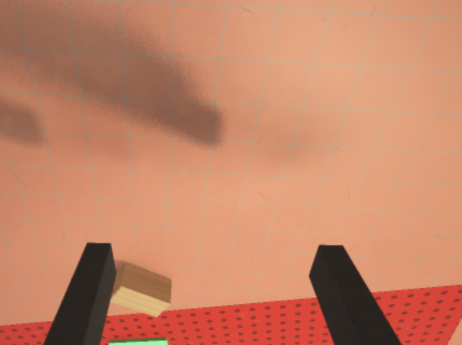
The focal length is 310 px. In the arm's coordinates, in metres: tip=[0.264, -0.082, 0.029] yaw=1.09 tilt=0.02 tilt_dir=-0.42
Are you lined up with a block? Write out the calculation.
Block: pixel (141, 290)
Spot straight below the gripper: (206, 162)
Offset right in the image ≈ -0.043 m
Offset up in the image ≈ -0.097 m
Image right, in the arm's axes = (cos(yaw), sin(yaw)) = (cos(1.09), sin(1.09)) = (0.462, 0.887)
Image up, in the arm's axes = (-sin(yaw), cos(yaw)) = (-0.887, 0.462)
Move = offset right × image right + offset up × image up = -0.043 × (0.462, 0.887) + (-0.097) × (-0.887, 0.462) = (0.066, -0.083) m
Target = tip + move = (0.264, -0.082) + (0.066, -0.083) = (0.330, -0.165) m
Distance to move = √(0.066² + (-0.083)²) = 0.106 m
Lined up (within 0.02 m)? 0.106 ≥ 0.02, so no
